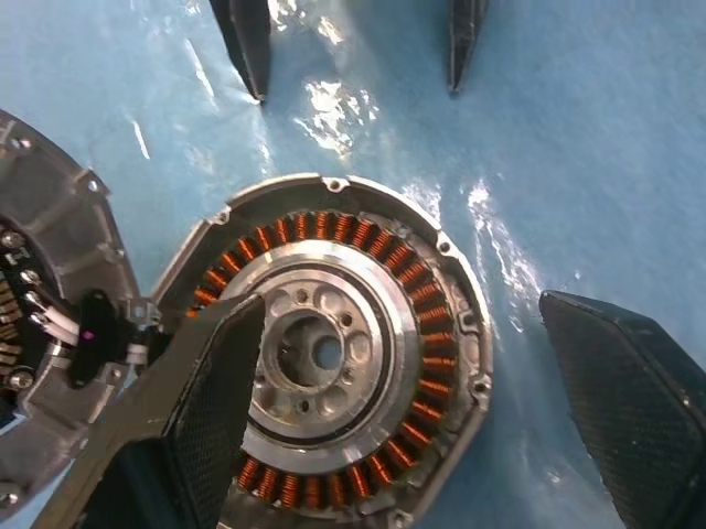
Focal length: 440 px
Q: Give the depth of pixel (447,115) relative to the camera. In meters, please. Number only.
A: 0.149
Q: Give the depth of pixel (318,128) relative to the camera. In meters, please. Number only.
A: 0.161
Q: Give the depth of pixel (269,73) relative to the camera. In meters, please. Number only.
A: 0.173
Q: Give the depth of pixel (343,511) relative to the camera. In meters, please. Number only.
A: 0.108
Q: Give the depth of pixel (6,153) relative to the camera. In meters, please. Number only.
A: 0.093
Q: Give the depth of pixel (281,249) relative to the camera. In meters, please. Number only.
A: 0.125
